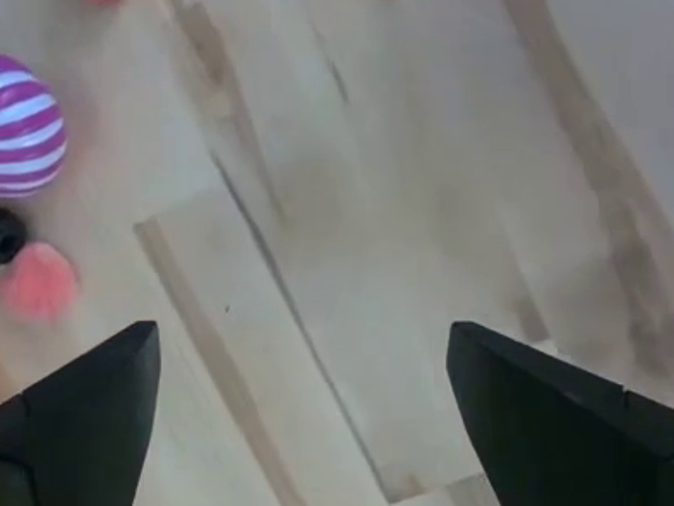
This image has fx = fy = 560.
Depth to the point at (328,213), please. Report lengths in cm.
Estimated at 22.0 cm.
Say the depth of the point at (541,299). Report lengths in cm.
Depth: 22.6 cm.
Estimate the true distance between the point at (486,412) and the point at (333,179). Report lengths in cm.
About 13.5 cm apart.
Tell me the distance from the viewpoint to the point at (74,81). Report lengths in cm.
Close to 21.1 cm.
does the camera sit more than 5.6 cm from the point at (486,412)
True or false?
True.
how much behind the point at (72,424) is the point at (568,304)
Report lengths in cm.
16.3 cm more distance.
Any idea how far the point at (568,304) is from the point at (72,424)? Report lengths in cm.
~20.2 cm
